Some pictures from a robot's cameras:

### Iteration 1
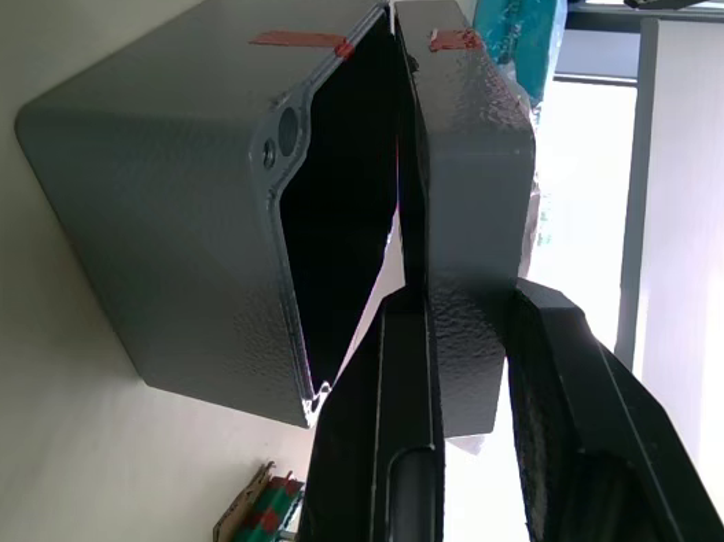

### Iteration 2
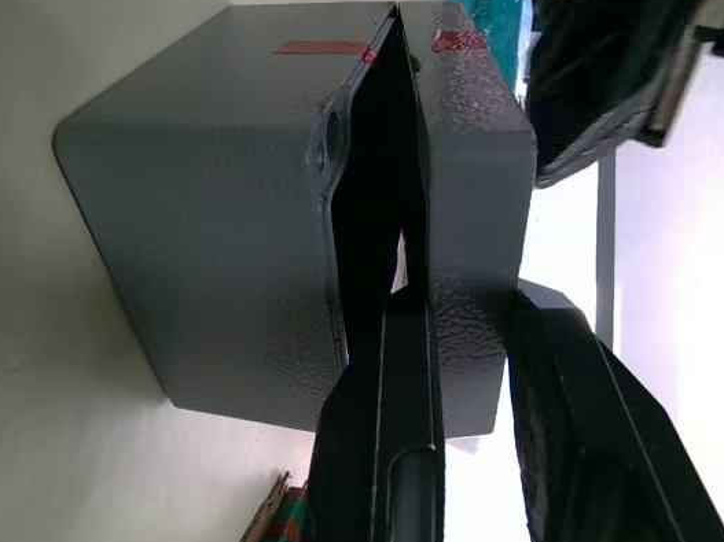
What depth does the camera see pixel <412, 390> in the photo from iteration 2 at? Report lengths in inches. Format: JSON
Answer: {"estimate_in": 2.7}
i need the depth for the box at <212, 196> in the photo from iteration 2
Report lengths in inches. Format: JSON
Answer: {"estimate_in": 3.1}
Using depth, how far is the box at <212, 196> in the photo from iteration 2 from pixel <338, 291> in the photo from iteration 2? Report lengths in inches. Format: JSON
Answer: {"estimate_in": 1.0}
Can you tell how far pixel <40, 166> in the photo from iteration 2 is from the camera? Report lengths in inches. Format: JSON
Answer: {"estimate_in": 3.1}
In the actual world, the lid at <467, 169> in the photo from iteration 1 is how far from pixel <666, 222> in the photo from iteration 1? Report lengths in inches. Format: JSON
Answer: {"estimate_in": 36.4}
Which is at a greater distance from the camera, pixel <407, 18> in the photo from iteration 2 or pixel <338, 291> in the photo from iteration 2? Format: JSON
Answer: {"estimate": "pixel <407, 18> in the photo from iteration 2"}
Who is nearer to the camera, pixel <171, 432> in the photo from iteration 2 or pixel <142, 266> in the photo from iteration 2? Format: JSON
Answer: {"estimate": "pixel <142, 266> in the photo from iteration 2"}
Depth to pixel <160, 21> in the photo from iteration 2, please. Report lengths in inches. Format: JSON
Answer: {"estimate_in": 4.1}
